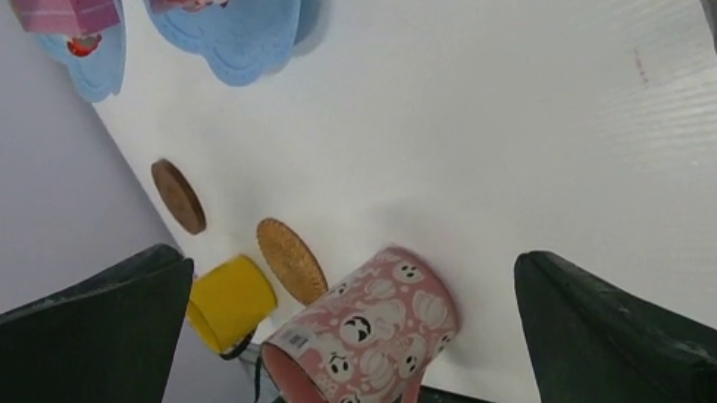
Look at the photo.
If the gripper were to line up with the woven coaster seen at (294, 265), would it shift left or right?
Left.
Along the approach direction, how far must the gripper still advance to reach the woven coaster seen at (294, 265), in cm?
22.6 cm.
